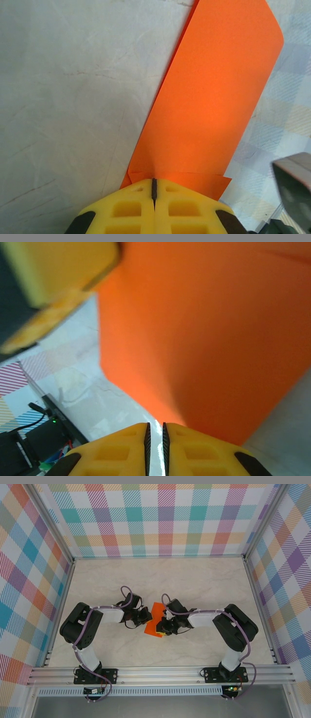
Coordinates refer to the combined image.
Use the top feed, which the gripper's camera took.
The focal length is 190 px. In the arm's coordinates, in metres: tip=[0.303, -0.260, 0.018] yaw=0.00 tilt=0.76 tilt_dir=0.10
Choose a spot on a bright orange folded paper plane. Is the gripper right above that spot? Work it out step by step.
Bright orange folded paper plane: pixel (214, 97)
Spot straight below the gripper: (150, 187)
Error right in the picture ≈ 0.045 m
Error up in the picture ≈ 0.038 m
Picture right, in the arm's axes = (cos(yaw), sin(yaw)) = (cos(0.00), sin(0.00)) = (1.000, 0.000)
Picture up, in the arm's axes = (-sin(yaw), cos(yaw)) = (0.000, 1.000)
Move = error right × picture right + error up × picture up = 0.045 × (1.000, 0.000) + 0.038 × (0.000, 1.000) = (0.045, 0.038) m
New position = tip + move = (0.303, -0.260) + (0.045, 0.038) = (0.348, -0.222) m
Length of the move = √(0.045² + 0.038²) = 0.059 m
Lined up (within 0.02 m)? 0.059 ≥ 0.02, so no
